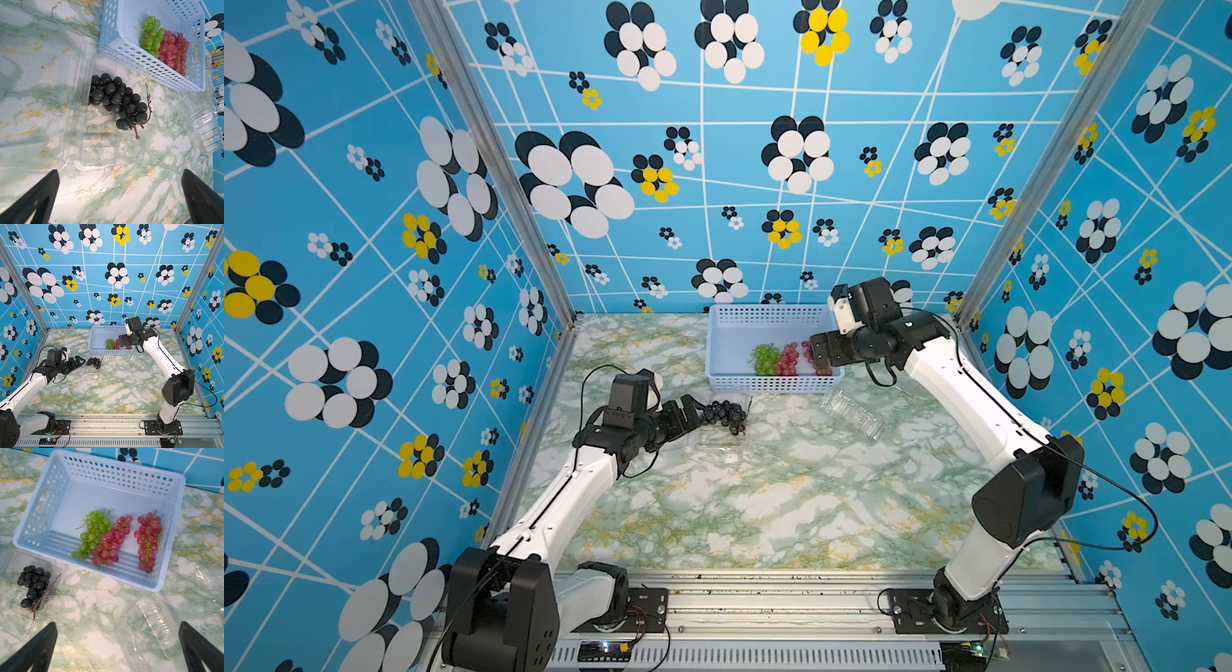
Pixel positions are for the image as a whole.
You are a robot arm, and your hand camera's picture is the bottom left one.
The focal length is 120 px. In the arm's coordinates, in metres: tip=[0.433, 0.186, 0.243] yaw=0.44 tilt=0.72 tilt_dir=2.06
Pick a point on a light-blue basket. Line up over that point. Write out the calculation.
Light-blue basket: at (114, 473)
Spot straight below the gripper: (118, 603)
Error right in the image ≈ -0.011 m
Error up in the image ≈ 0.313 m
Image right, in the arm's axes = (cos(yaw), sin(yaw)) = (cos(0.44), sin(0.44)) = (0.905, 0.426)
Image up, in the arm's axes = (-sin(yaw), cos(yaw)) = (-0.426, 0.905)
Move = error right × image right + error up × image up = -0.011 × (0.905, 0.426) + 0.313 × (-0.426, 0.905) = (-0.143, 0.279) m
Goal = tip + move = (0.433, 0.186) + (-0.143, 0.279) = (0.290, 0.465) m
Length of the move = √((-0.143)² + 0.279²) = 0.314 m
Lined up already (within 0.02 m)? 0.314 ≥ 0.02, so no
